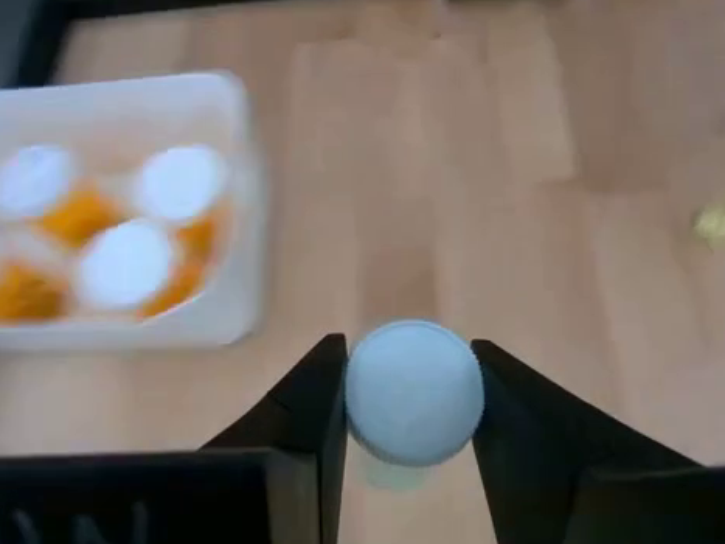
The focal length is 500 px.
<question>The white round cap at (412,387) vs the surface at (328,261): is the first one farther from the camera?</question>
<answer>Nope</answer>
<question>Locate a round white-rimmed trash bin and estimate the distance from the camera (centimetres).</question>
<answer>I can't answer that: there isn't a round white-rimmed trash bin in the photo.</answer>
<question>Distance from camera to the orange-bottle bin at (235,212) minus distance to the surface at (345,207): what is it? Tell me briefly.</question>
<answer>My estimate is -7cm.</answer>
